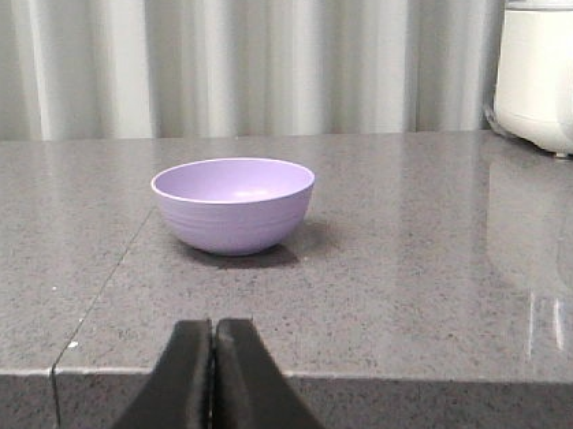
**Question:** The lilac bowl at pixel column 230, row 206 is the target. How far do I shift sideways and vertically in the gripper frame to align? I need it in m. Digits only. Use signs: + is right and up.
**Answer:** [0.014, -0.110]

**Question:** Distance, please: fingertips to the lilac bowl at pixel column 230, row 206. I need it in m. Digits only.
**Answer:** 0.370

